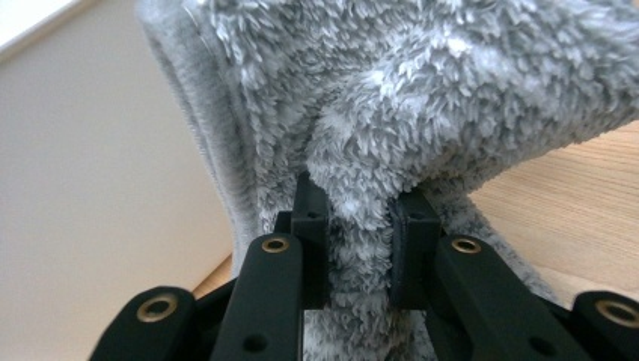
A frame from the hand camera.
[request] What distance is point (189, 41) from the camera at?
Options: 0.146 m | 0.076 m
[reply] 0.076 m
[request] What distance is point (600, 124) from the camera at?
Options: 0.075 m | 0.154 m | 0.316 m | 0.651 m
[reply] 0.075 m
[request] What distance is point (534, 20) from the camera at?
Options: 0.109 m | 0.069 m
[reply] 0.069 m
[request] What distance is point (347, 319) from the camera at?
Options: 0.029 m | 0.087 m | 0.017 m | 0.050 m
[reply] 0.087 m
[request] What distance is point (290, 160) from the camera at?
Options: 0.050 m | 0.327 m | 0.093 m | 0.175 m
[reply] 0.093 m
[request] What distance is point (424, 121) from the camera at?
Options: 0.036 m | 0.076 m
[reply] 0.076 m
